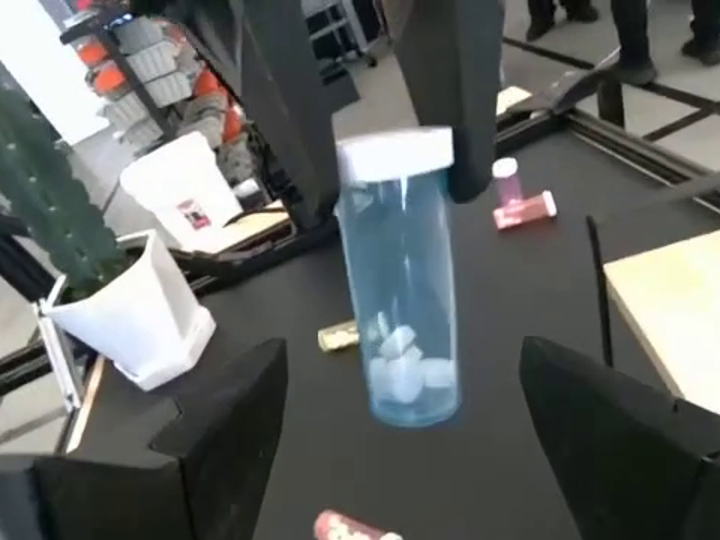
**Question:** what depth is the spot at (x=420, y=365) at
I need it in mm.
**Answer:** 112 mm.

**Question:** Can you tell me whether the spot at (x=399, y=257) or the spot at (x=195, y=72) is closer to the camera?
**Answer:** The spot at (x=399, y=257).

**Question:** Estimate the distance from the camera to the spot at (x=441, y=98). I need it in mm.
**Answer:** 109 mm.

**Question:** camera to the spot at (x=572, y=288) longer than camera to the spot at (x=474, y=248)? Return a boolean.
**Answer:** False

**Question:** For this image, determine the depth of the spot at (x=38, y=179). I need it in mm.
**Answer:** 451 mm.

